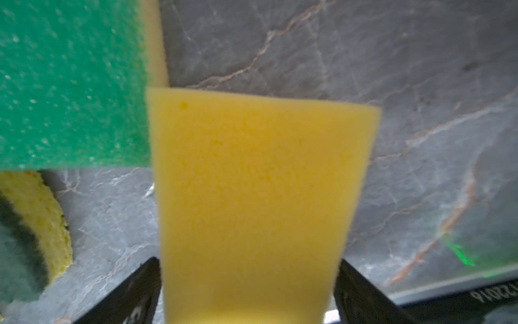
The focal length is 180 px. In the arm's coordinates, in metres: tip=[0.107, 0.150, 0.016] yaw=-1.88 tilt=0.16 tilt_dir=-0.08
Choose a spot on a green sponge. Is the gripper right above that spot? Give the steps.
Green sponge: at (70, 84)
Going straight down, the gripper lands at: (246, 249)
Offset right in the image: about -0.057 m
Offset up in the image: about 0.082 m
Image right, in the arm's axes = (cos(yaw), sin(yaw)) = (cos(-1.88), sin(-1.88)) = (-0.304, -0.953)
Image up, in the arm's axes = (-sin(yaw), cos(yaw)) = (0.953, -0.304)
Move = offset right * image right + offset up * image up = -0.057 * (-0.304, -0.953) + 0.082 * (0.953, -0.304) = (0.095, 0.029) m
New position = tip + move = (0.107, 0.150) + (0.095, 0.029) = (0.202, 0.179) m
Distance to move = sqrt(0.095^2 + 0.029^2) = 0.099 m
Lined up (within 0.02 m)? 0.099 >= 0.02, so no
